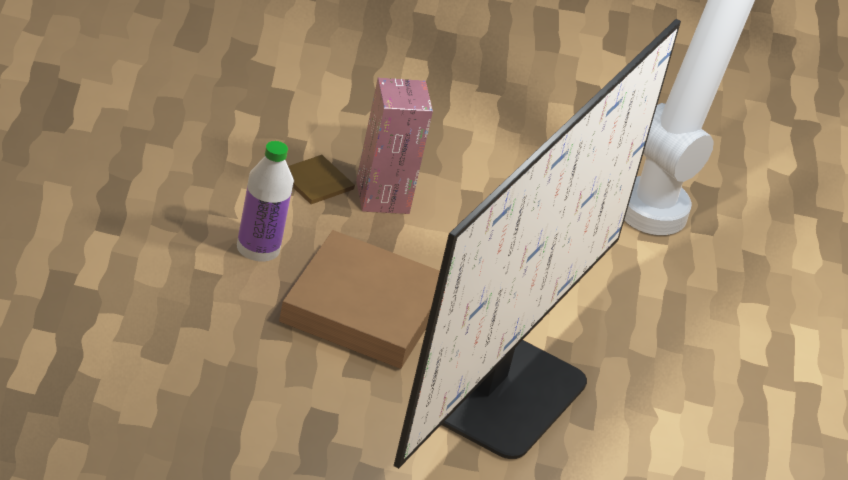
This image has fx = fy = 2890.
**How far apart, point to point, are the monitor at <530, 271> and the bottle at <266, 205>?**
1.4 ft.

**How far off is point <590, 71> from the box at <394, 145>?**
1.8 ft.

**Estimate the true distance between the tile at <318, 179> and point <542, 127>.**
1.3 ft.

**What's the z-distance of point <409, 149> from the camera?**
13.3 ft.

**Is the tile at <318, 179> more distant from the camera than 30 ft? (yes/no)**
No.

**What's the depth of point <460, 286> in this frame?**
11.4 ft.

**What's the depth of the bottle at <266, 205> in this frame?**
12.9 ft.

